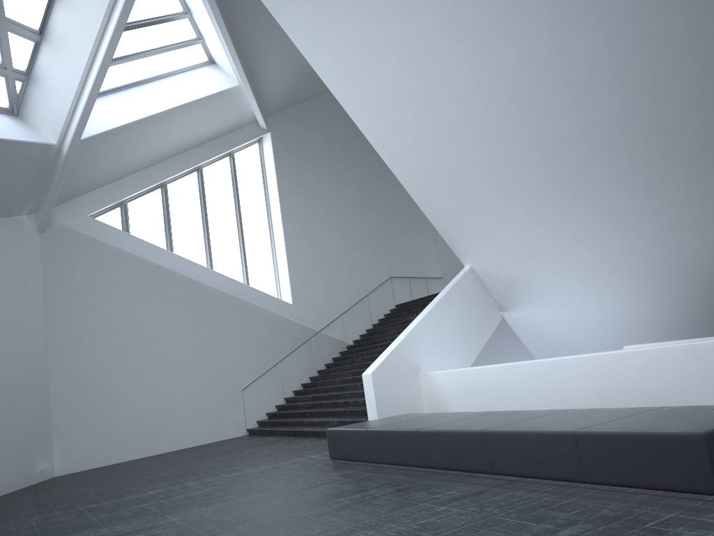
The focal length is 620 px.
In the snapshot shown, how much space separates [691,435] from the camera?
4512mm

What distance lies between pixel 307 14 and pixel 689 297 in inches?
369

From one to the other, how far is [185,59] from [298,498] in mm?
13271

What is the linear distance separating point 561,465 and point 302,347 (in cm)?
1470

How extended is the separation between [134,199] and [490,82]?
10891 mm

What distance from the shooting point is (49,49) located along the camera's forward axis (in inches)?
481

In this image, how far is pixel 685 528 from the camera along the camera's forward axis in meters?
4.19

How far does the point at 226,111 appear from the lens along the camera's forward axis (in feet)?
59.8

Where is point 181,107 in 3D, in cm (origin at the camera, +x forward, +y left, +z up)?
(1618, 459, 419)

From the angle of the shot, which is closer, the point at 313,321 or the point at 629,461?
the point at 629,461

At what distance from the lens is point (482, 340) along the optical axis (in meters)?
16.7

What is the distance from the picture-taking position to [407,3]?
9.88 meters

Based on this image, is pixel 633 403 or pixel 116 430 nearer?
pixel 633 403

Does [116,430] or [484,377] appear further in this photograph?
[116,430]

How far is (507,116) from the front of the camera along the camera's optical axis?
35.7 ft

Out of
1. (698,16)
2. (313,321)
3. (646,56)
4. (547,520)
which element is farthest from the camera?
(313,321)

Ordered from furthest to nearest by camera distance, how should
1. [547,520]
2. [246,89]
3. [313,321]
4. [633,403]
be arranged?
[313,321]
[246,89]
[633,403]
[547,520]

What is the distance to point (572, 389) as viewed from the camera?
10015 mm

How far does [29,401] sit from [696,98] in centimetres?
1347

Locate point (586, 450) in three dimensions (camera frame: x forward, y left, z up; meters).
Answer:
(5.28, -1.96, -1.56)

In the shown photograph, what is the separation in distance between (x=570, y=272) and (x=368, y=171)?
11560 millimetres

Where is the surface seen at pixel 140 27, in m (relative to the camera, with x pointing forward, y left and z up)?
(14.33, 5.02, 5.57)

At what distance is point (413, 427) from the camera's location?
7.66 metres
